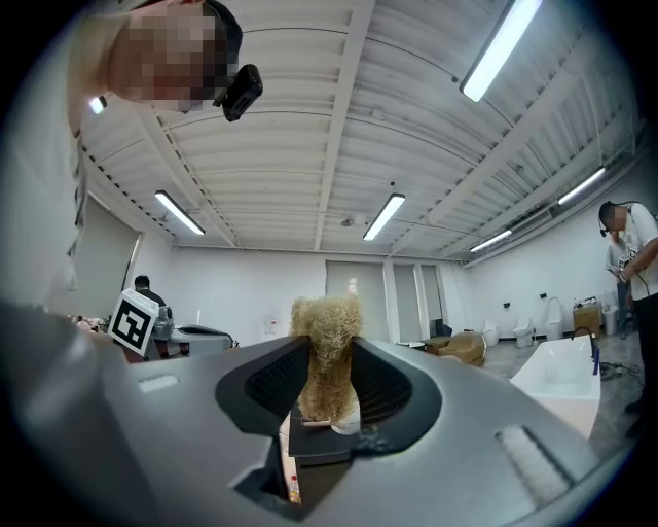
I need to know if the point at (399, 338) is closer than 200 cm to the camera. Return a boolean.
False
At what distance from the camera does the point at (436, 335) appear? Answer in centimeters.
359.6 cm
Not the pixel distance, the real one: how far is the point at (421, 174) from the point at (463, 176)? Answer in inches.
25.8 in
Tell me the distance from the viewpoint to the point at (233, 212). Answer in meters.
2.375 m
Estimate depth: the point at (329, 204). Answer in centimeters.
230.5 cm
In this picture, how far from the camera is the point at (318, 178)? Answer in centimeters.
182.1 cm
